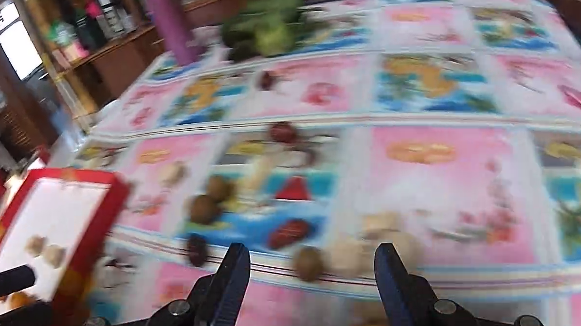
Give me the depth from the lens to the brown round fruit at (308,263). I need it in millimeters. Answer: About 166 millimeters
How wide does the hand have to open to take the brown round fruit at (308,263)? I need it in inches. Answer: About 0.7 inches
